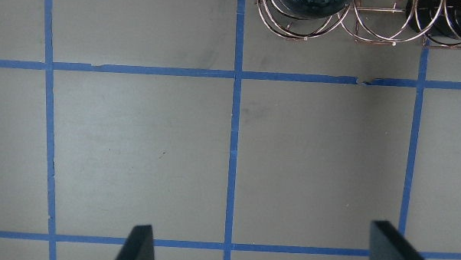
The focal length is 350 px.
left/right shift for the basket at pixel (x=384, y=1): right 17.7 centimetres
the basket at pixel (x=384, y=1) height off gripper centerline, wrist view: up 15.5 centimetres
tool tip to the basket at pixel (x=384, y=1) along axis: 29.7 centimetres
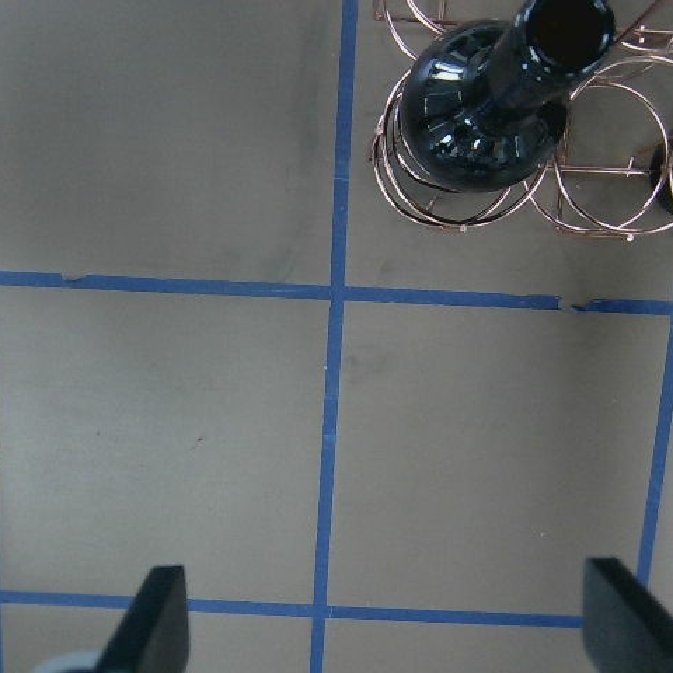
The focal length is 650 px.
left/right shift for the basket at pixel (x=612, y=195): right 17.5 centimetres
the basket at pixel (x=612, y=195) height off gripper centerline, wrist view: up 12.7 centimetres
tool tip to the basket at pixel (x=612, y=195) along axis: 28.8 centimetres
